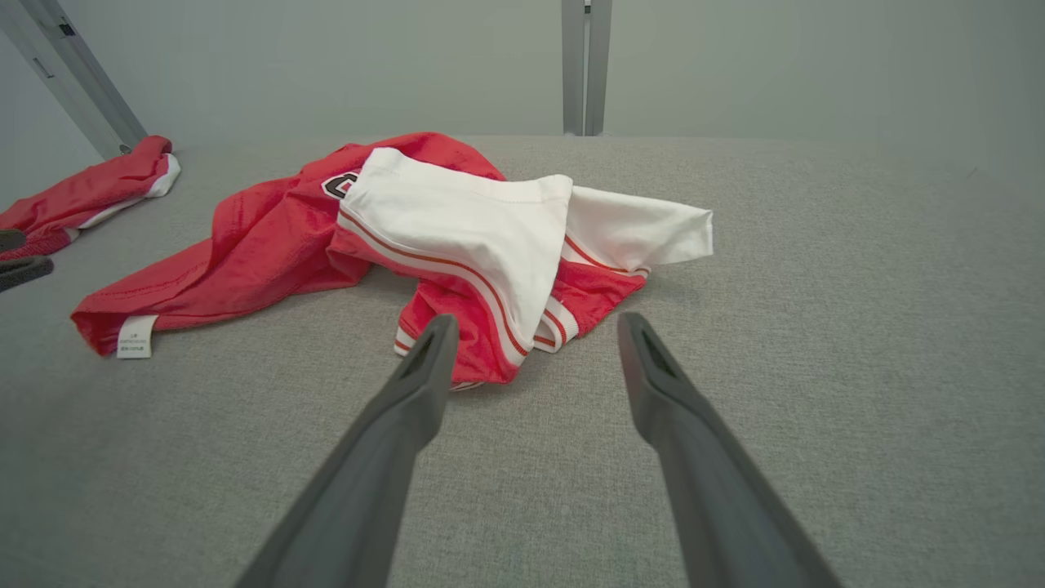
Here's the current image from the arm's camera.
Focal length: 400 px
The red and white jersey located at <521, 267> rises seventy-seven millimetres from the table.
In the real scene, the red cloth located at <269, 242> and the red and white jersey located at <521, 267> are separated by one hundred eighty-five millimetres, point to point.
